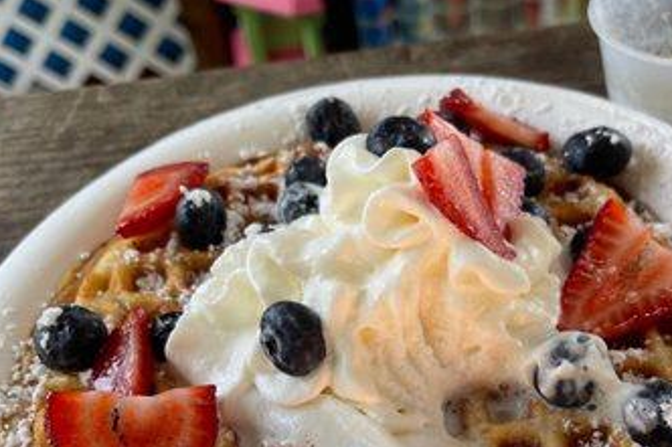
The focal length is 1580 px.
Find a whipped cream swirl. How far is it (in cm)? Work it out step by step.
Pixel: (375, 334)
Edges: (225, 411), (553, 237)
Size in pixels = √((553 − 225)² + (411 − 237)²) = 371 px
Physical size ≈ 8.6 cm
Depth = focal length × physical size / size in pixels = 1580 × 8.6 / 371 = 36.6 cm
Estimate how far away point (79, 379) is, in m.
0.385
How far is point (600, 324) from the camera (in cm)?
37.9
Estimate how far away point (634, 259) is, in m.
0.388
